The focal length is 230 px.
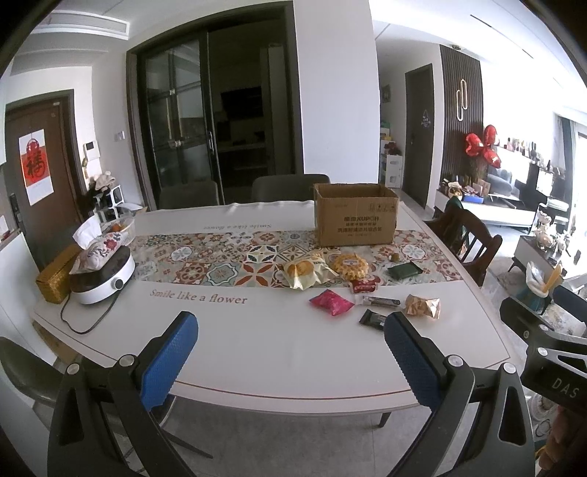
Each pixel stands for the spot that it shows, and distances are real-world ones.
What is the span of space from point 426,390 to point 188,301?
519mm

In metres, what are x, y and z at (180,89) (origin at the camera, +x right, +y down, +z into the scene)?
(-0.955, -1.378, 1.406)

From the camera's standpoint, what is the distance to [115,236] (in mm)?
575

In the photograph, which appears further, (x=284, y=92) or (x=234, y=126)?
(x=234, y=126)

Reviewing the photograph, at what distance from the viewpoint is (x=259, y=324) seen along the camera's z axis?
42.4 cm

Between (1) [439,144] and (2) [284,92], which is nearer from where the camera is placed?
(2) [284,92]

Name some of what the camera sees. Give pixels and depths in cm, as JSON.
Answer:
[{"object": "open cardboard box", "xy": [355, 215], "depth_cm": 59.4}, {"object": "table", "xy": [256, 330], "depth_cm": 41.1}]

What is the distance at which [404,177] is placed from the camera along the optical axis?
3392mm

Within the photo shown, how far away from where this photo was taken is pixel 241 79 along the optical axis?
4.768ft

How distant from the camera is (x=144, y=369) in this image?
0.063 metres

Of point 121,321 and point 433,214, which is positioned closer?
point 121,321

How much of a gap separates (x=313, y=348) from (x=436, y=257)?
467mm

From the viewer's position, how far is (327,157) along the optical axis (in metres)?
1.592

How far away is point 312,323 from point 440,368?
37.1 cm

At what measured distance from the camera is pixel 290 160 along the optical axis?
174.5 cm

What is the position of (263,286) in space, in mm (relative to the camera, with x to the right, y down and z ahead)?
(-64, 86, 523)

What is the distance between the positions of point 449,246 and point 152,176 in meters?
2.368

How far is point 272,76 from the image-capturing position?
1.416 m
